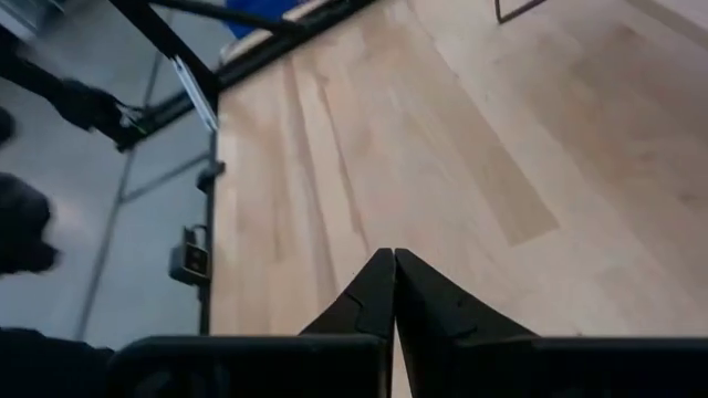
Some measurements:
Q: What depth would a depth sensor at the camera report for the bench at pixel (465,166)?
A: 0.415 meters.
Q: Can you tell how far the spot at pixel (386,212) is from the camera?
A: 0.429 meters.
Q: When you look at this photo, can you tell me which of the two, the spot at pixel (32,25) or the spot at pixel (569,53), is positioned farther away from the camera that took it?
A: The spot at pixel (32,25).
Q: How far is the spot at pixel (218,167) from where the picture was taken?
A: 0.627 meters.
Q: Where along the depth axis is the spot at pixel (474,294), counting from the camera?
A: 0.338 meters.
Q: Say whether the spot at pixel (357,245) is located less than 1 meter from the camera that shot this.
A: Yes.
